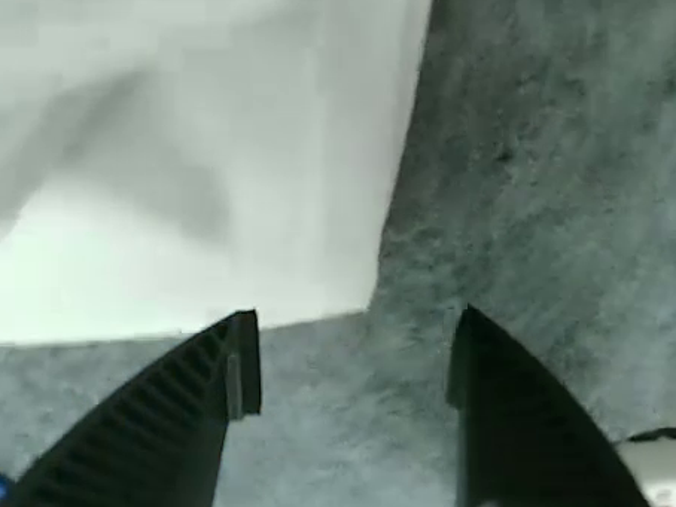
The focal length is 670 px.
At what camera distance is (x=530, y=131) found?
0.464 feet

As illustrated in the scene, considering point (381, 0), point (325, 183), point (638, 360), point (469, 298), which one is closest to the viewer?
point (381, 0)

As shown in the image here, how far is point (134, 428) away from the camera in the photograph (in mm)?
97

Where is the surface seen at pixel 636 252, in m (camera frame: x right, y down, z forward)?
(0.073, -0.001, 0.171)

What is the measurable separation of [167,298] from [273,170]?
3.8 cm

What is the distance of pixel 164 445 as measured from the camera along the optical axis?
96 millimetres

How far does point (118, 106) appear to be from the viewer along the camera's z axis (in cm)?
11.6

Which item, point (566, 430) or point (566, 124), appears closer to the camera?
point (566, 430)

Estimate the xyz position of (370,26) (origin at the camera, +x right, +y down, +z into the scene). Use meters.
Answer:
(0.006, -0.040, 0.118)

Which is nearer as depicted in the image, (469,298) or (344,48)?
(344,48)

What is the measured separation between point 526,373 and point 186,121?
0.072 m

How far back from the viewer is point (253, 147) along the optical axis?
12.7 centimetres

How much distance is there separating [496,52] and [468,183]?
1.15 inches

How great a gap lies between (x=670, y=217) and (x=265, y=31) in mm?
110

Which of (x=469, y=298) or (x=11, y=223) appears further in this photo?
(x=469, y=298)

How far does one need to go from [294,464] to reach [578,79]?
0.415 feet

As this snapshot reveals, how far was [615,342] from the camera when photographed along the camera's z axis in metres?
0.192

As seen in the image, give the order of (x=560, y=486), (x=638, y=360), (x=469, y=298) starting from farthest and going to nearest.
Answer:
(x=638, y=360) > (x=469, y=298) > (x=560, y=486)

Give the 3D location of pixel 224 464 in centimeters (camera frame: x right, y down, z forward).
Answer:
(-3.1, 5.8, 18.8)

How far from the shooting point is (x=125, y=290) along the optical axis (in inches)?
5.56

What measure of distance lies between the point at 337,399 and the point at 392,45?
0.318 feet

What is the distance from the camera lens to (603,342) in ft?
0.626

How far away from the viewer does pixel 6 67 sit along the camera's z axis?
10.7 cm
